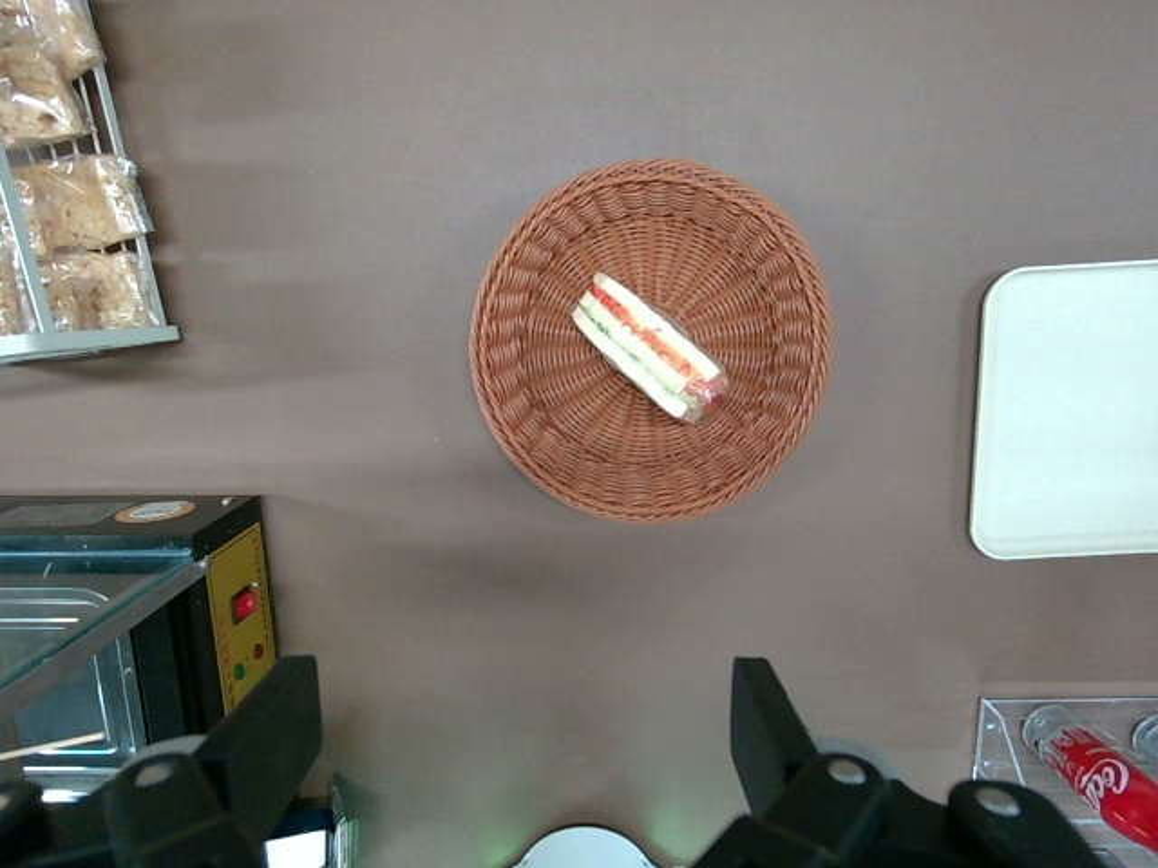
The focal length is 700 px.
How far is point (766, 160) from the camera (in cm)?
58.9
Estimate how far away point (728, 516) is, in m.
0.655
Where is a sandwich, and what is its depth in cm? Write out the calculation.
Position in the image: (648, 348)
Endpoints: (622, 374), (668, 323)
Apparent size = √((668 - 622)² + (374 - 323)²) = 69 px
True size ≈ 5.1 cm
Depth = focal length × true size / apparent size = 700 × 5.1 / 69 = 51.7 cm
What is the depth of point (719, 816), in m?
0.723
